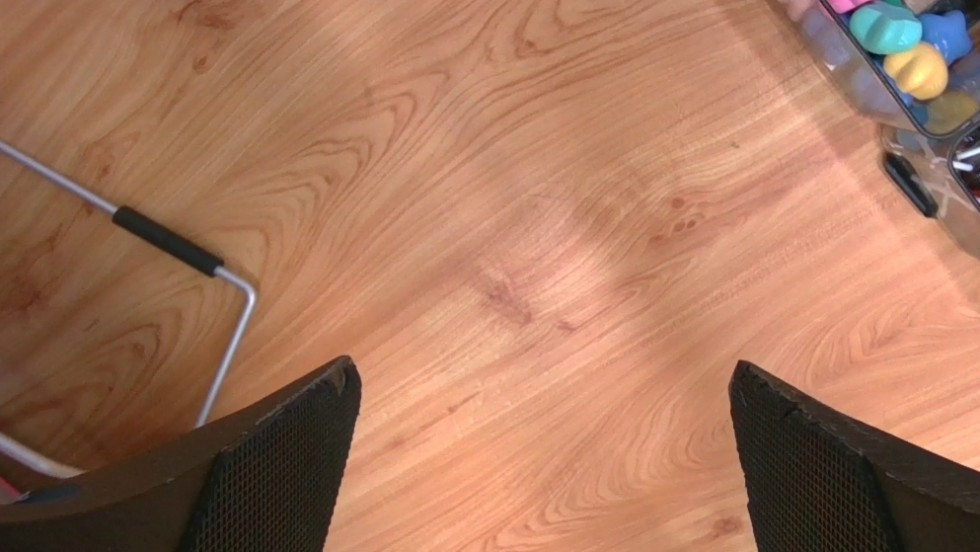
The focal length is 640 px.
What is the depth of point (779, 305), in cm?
29.6
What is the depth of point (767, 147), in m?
0.273
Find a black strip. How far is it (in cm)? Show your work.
Location: (175, 245)
Endpoints: (115, 211), (216, 268)
Apparent span = √((216 - 115)² + (268 - 211)²) = 116 px
Real span ≈ 5.4 cm
Distance from the camera = focal length × real span / apparent span = 640 × 5.4 / 116 = 29.8 cm
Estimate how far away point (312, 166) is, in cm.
29.6
